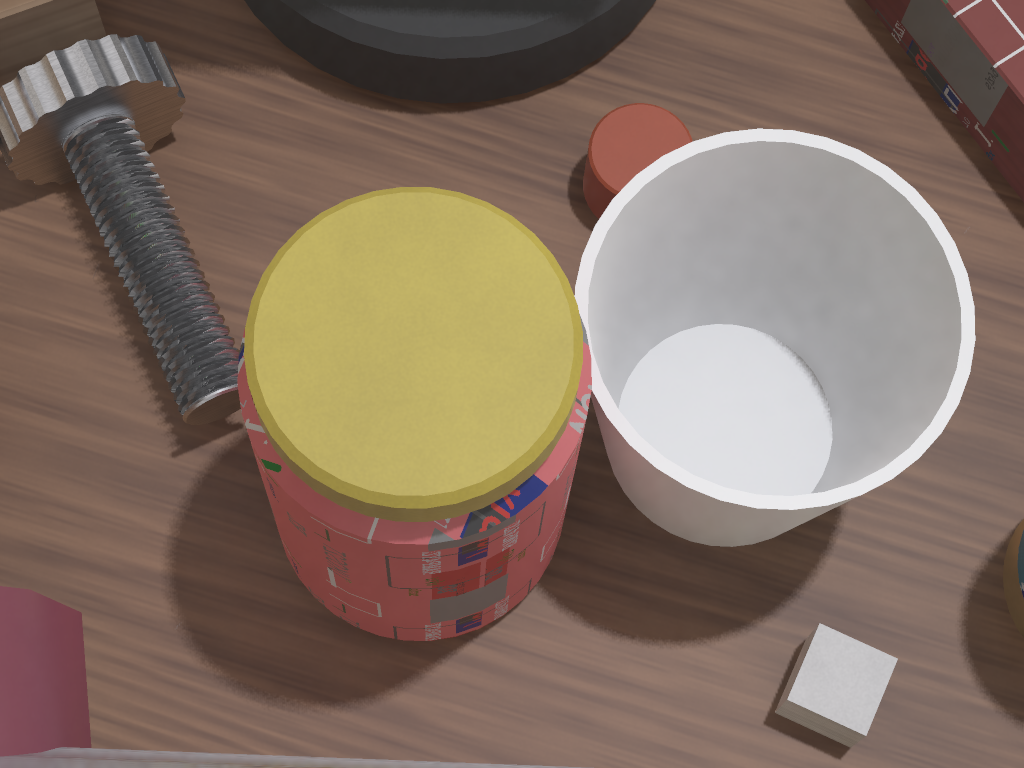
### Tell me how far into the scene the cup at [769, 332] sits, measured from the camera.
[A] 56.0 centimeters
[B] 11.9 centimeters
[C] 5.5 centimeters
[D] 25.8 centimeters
A

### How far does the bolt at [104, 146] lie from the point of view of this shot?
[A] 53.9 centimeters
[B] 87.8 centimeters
A

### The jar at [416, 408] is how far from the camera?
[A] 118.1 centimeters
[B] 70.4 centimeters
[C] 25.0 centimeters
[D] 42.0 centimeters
D

